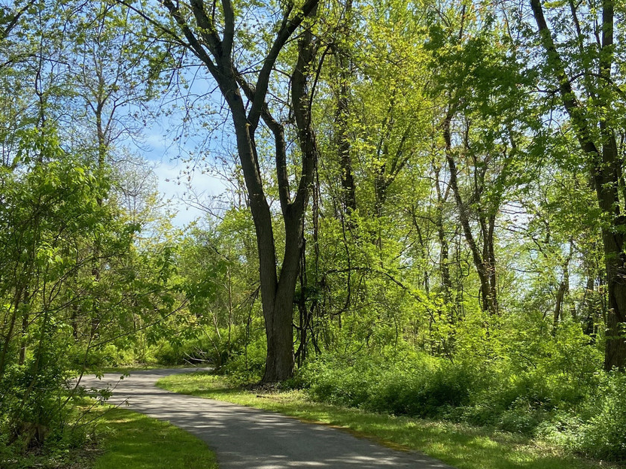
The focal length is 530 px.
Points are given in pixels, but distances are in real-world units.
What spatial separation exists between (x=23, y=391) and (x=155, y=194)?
99.4ft

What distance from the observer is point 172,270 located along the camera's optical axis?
30.2 ft

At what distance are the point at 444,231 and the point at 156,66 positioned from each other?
16714 mm

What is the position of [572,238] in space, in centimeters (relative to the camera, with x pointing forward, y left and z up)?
(1994, -968, -17)

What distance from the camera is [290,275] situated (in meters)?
17.7

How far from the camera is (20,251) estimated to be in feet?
25.0

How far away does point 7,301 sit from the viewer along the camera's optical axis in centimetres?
793

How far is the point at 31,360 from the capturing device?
8413 mm

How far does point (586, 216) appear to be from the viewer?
1197cm

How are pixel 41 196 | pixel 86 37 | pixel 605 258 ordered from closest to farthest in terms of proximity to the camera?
pixel 41 196 → pixel 605 258 → pixel 86 37

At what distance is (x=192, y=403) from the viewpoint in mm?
15154

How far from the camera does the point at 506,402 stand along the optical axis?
11545 millimetres

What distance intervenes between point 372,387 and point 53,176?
979 centimetres

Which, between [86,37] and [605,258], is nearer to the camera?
[605,258]

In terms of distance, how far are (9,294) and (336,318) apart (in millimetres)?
13480

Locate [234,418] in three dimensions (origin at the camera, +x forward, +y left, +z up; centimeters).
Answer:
(1192, 180, -421)

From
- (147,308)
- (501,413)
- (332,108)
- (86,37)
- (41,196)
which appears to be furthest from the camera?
(332,108)

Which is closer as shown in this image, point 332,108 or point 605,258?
point 605,258

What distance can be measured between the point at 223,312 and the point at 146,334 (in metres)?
19.9

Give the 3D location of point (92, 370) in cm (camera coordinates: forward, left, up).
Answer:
(879, 371, -229)

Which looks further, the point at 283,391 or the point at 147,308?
the point at 283,391

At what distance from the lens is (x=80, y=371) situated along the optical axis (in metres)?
8.76

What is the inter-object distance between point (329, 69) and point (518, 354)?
11.4 m
